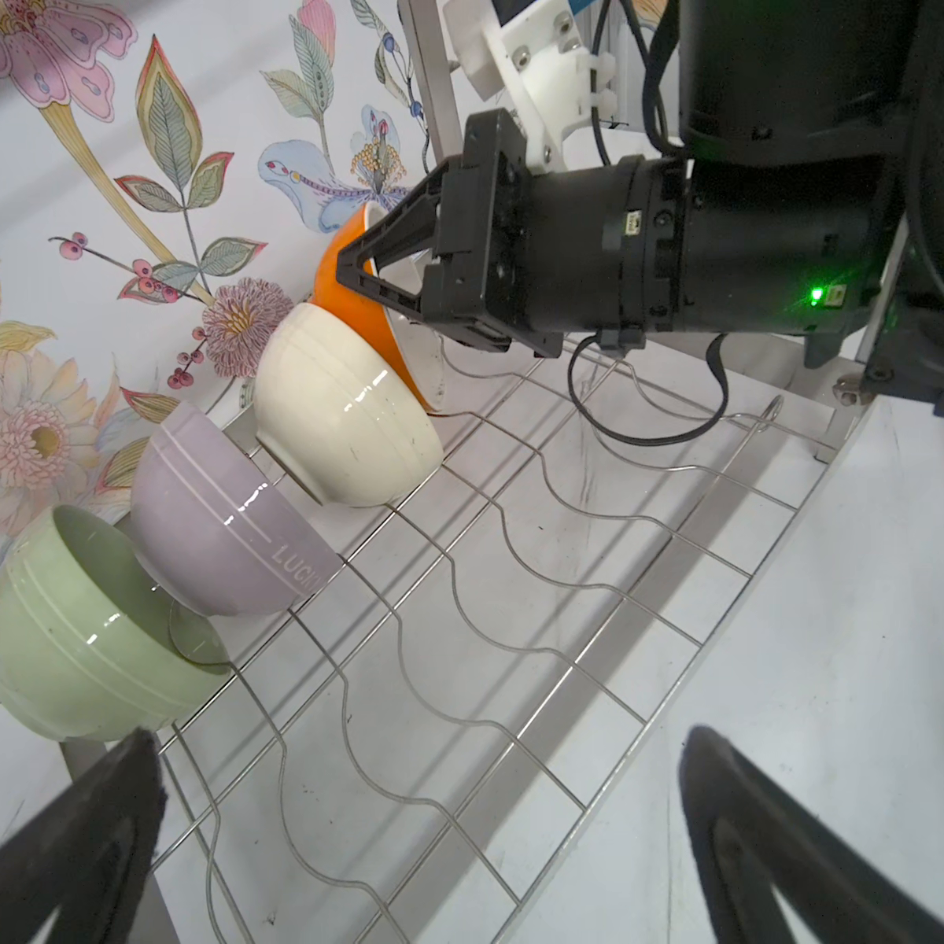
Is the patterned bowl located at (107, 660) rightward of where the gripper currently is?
Nope.
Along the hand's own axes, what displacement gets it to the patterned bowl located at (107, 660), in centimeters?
12 cm left, then 7 cm down, then 9 cm forward.
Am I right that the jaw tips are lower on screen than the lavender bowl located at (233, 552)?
Yep.
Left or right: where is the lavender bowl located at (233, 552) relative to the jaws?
Left.
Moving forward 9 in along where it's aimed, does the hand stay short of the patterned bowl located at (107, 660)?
Nope.
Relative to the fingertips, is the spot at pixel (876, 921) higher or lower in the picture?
Lower.
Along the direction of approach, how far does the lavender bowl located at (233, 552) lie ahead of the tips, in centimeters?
13 cm.
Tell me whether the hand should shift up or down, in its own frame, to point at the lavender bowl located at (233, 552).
Down.
